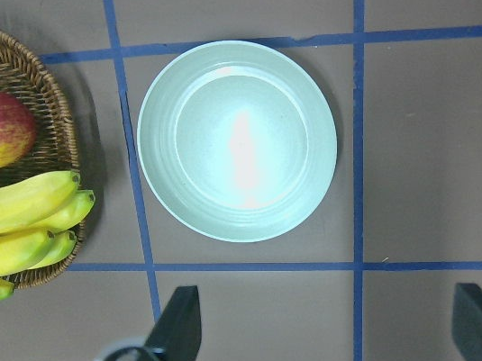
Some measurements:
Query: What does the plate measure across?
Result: 19.5 centimetres.
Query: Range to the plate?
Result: 42.6 centimetres.
